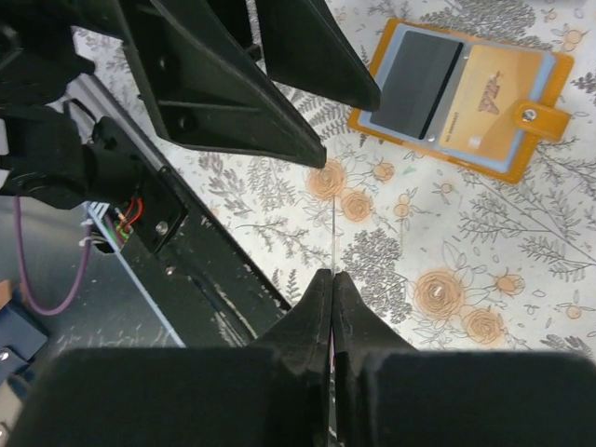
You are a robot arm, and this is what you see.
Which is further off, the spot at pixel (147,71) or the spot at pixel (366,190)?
the spot at pixel (366,190)

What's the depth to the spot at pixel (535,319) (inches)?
approximately 11.2 in

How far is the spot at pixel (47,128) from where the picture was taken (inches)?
approximately 15.8 in

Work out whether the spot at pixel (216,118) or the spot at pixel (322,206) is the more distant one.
the spot at pixel (322,206)

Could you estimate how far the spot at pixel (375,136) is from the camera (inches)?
approximately 14.0 in

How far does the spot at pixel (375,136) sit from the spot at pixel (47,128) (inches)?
approximately 12.1 in

